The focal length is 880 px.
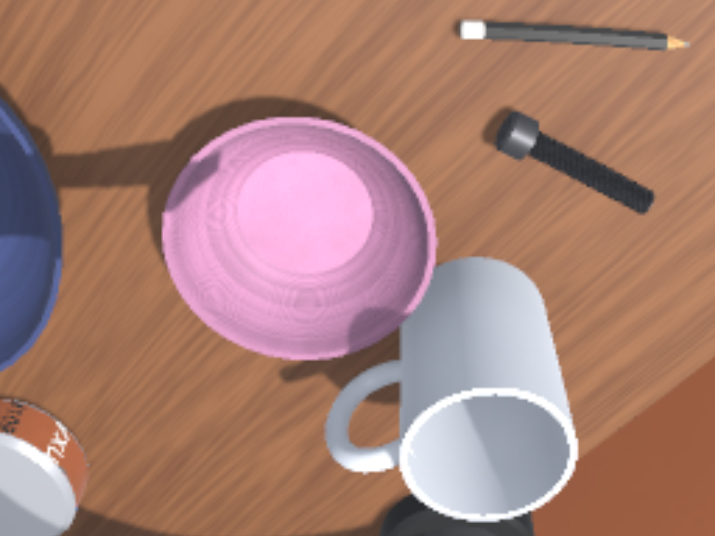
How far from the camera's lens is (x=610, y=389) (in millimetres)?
430

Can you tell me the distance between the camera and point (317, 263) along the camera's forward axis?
397 mm

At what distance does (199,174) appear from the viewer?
0.355m

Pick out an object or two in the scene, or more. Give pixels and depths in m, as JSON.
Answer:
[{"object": "pencil", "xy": [568, 34], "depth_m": 0.336}, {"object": "mug", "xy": [473, 436], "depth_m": 0.387}, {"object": "bolt", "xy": [568, 160], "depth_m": 0.356}, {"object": "bowl", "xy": [300, 238], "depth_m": 0.391}]

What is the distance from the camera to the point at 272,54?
35.4 cm

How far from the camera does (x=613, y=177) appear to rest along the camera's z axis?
0.360 meters
